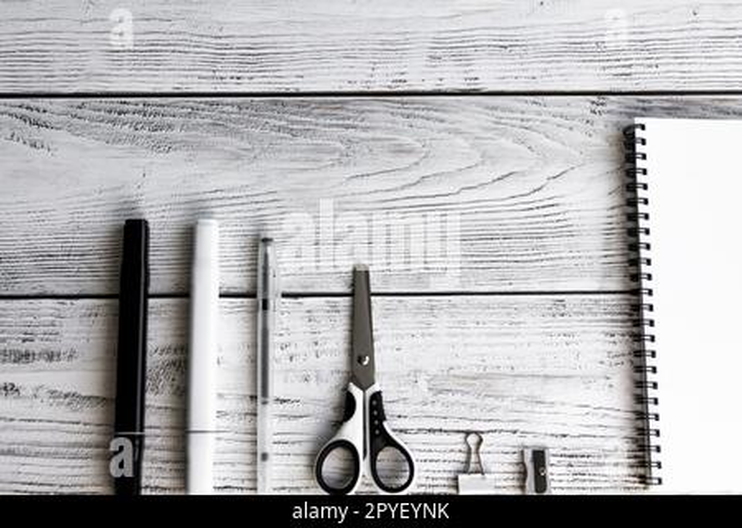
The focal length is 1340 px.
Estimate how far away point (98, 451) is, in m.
0.783
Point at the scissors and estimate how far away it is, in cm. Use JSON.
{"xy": [365, 413], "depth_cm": 77.9}
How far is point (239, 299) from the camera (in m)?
0.798
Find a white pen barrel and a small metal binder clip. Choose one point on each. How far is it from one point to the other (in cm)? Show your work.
White pen barrel: pixel (203, 358), depth ≈ 78.1 cm
Small metal binder clip: pixel (475, 471), depth ≈ 78.5 cm
Offset in the image plane ≈ 17.2 cm
Depth offset = 78.5 - 78.1 = 0.4 cm
Total distance = sqrt(offset in the image plane^2 + depth offset^2) = sqrt(17.2^2 + 0.4^2) = 17.2 cm
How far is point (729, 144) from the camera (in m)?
0.802
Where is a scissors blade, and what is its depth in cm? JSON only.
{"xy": [363, 330], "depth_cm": 79.1}
